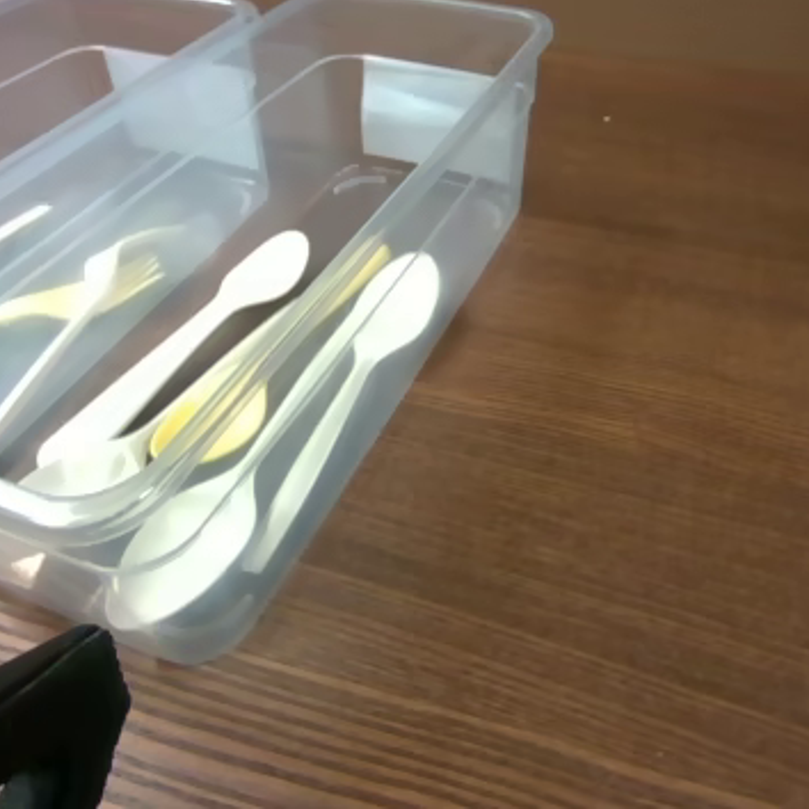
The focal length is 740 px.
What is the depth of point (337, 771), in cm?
21.1
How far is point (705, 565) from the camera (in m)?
0.258
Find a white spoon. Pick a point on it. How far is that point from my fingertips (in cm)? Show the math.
Where the fingertips would meet: pixel (478, 667), depth ≈ 9.5 cm
White spoon: pixel (266, 273), depth ≈ 36.0 cm
Ahead = object depth − fingertip depth = 36.0 − 9.5 = 26.5 cm
Right of the fingertips ≈ -10.4 cm
Down from the fingertips ≈ -9.4 cm
Straight-line distance = √(ahead² + right² + down²) = √(26.5² + (-10.4)² + (-9.4)²) = 30.0 cm
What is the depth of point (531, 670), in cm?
23.1
